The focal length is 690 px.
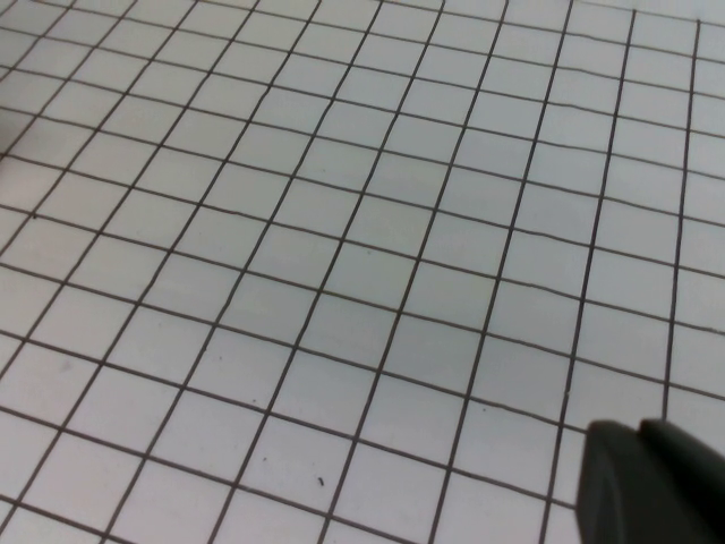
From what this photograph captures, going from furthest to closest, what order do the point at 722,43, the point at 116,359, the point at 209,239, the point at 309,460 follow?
the point at 722,43
the point at 209,239
the point at 116,359
the point at 309,460

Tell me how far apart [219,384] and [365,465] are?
0.288 ft

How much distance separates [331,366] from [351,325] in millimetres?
27

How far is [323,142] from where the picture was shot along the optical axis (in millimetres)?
455

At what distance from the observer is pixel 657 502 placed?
89 millimetres

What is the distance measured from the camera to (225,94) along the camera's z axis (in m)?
0.480

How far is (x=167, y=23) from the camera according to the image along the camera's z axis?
52.2 cm

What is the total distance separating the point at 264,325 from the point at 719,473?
30.2cm

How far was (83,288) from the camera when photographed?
0.394 meters

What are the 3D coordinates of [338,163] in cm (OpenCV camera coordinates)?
(-1.4, -8.0, 44.5)

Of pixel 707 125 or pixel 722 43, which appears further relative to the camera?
pixel 722 43

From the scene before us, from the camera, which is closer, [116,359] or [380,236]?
[116,359]

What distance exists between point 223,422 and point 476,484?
5.09 inches

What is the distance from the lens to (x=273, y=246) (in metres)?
0.409

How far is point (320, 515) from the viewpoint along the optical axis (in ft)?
1.070

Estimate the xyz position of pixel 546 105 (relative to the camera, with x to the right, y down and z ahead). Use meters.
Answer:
(0.127, -0.124, 0.473)

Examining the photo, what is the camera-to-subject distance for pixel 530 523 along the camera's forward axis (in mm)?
324

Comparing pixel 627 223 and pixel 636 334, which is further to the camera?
pixel 627 223

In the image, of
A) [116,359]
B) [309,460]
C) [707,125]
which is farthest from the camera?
[707,125]

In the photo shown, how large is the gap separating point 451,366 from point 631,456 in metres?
0.266

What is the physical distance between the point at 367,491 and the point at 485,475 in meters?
0.058

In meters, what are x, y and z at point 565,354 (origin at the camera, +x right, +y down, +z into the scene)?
(0.110, 0.036, 0.370)

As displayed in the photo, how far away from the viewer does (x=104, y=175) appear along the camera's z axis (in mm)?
439
